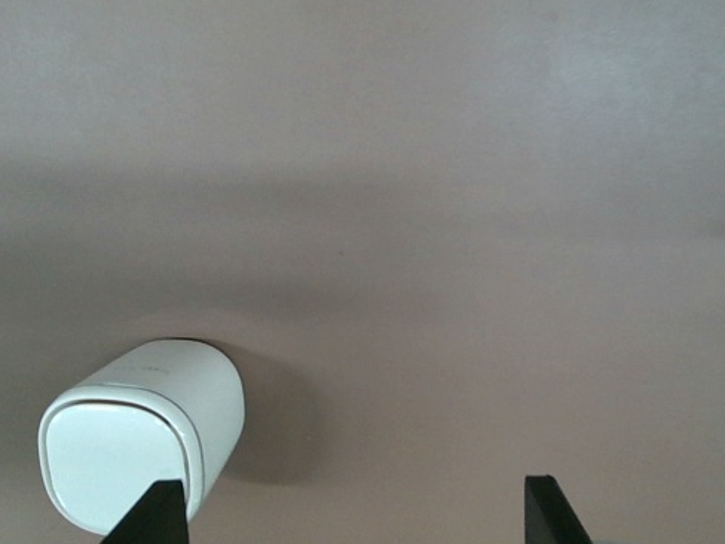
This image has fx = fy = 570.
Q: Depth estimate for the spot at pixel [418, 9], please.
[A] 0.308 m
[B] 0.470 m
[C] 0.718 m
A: [B] 0.470 m
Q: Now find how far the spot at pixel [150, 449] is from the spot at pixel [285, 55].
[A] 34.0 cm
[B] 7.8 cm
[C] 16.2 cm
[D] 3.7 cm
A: [A] 34.0 cm
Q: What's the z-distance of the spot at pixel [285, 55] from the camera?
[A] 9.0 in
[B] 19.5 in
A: [B] 19.5 in
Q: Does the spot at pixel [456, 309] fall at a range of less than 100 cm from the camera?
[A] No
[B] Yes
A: [B] Yes
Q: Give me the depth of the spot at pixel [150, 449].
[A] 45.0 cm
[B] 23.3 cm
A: [A] 45.0 cm
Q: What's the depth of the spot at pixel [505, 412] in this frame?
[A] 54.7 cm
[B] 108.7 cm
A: [A] 54.7 cm
